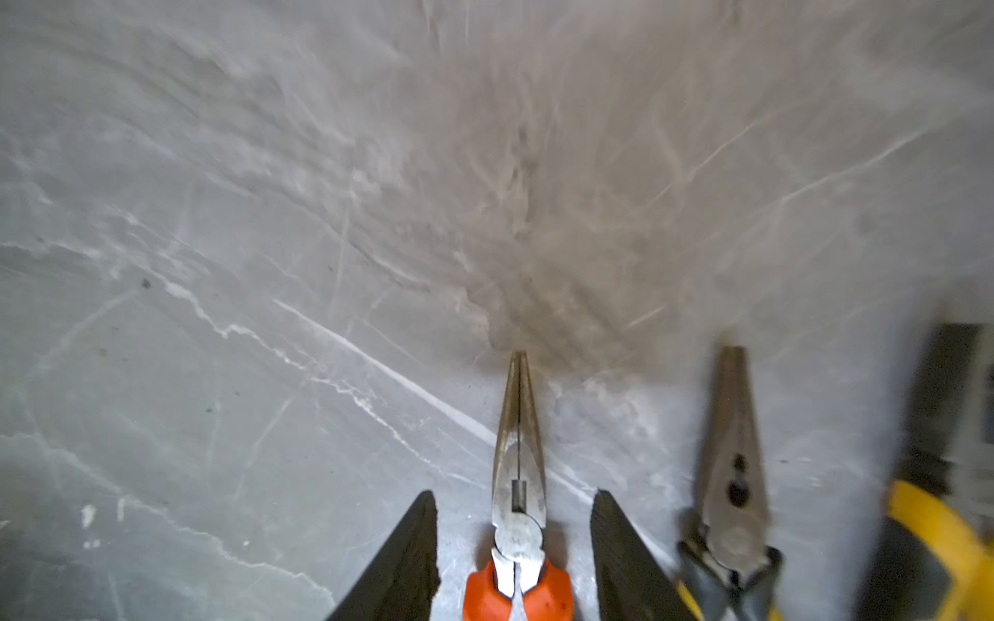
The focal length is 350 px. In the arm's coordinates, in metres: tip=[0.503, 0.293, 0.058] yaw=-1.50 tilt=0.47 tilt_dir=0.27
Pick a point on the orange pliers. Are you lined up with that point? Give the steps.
Orange pliers: pixel (517, 431)
Where the gripper would land: (518, 464)
Offset right in the picture ≈ 0.000 m
Offset up in the picture ≈ 0.011 m
Picture right, in the arm's axes = (cos(yaw), sin(yaw)) = (cos(-1.50), sin(-1.50)) = (0.071, -0.997)
Picture up, in the arm's axes = (-sin(yaw), cos(yaw)) = (0.997, 0.071)
Move = offset right · picture right + offset up · picture up = 0.000 · (0.071, -0.997) + 0.011 · (0.997, 0.071) = (0.011, 0.001) m
Goal = tip + move = (0.503, 0.293) + (0.011, 0.001) = (0.514, 0.294) m
Length of the move = √(0.011² + 0.001²) = 0.011 m
Lined up (within 0.02 m)? 0.011 < 0.02, so yes
